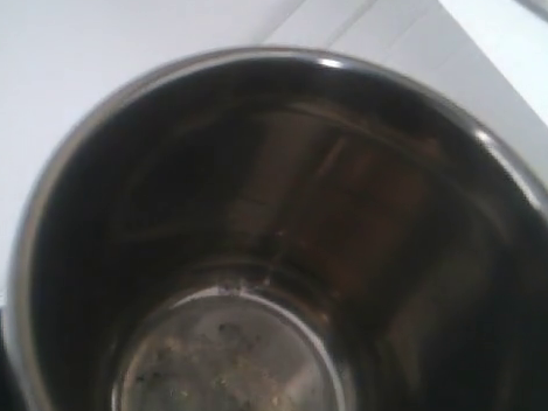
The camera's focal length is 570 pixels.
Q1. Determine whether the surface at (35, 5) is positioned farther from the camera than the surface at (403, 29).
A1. no

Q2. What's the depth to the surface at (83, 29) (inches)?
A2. 25.7 inches

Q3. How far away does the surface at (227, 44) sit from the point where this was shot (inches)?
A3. 27.4 inches

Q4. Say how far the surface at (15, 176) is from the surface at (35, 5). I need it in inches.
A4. 7.9 inches

